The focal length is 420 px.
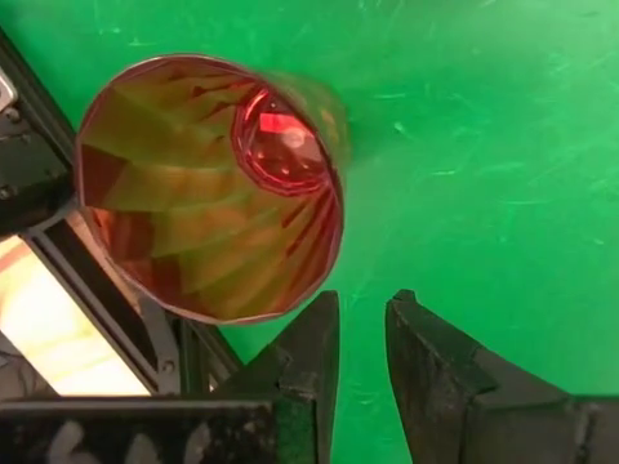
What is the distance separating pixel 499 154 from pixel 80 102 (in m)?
0.23

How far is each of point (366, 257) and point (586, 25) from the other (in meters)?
0.15

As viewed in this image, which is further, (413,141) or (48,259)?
(48,259)

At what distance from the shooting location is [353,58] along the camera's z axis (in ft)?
0.68

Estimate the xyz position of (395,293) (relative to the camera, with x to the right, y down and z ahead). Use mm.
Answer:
(51, 37, 248)

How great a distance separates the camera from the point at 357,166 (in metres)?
0.23

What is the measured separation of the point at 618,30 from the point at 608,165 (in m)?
0.06

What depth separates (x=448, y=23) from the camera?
19.5 centimetres

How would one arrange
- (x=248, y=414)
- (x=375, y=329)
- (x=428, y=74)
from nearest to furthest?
(x=248, y=414)
(x=428, y=74)
(x=375, y=329)

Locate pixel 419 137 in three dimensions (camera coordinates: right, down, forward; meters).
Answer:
(0.057, -0.049, 0.214)

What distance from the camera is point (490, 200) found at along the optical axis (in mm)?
218

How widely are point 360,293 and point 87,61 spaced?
0.20 meters

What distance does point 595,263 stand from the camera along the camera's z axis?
0.22 m

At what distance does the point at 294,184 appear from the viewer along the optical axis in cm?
21.1

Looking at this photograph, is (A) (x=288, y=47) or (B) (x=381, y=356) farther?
(B) (x=381, y=356)

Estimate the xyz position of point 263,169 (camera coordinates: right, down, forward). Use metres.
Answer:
(-0.023, -0.031, 0.209)

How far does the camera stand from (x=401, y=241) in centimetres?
23.6

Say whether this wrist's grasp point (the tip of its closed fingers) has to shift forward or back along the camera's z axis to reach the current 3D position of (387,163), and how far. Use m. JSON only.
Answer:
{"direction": "forward", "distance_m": 0.113}

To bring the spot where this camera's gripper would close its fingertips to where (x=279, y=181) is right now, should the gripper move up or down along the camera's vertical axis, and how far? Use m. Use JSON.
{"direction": "up", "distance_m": 0.046}

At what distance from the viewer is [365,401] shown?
0.28m

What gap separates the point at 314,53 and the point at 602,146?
0.15 metres

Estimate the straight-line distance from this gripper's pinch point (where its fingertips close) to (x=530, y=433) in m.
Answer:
0.07

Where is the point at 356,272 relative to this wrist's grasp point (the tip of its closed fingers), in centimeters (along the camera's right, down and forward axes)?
(1.4, 0.4, 13.9)

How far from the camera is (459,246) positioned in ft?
0.76

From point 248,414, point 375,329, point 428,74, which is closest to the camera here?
point 248,414

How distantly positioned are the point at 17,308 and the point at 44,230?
0.08 meters

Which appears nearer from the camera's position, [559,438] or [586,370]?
[559,438]
